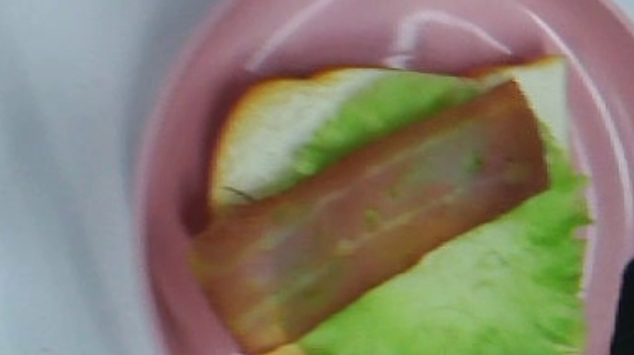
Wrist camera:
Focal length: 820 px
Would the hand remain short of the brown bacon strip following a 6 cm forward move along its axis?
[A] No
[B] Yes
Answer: B
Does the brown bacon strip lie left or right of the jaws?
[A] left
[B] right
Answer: B
